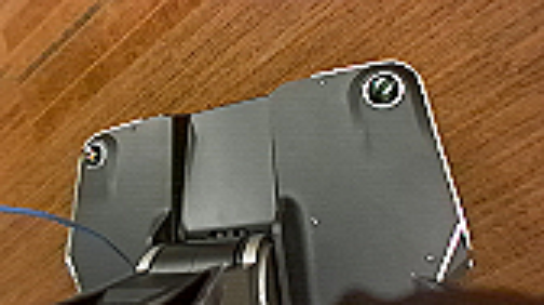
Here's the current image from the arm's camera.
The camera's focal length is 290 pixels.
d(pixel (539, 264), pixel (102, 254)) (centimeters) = 81.5
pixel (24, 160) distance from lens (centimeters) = 102.4
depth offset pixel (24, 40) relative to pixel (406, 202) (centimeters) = 73.9
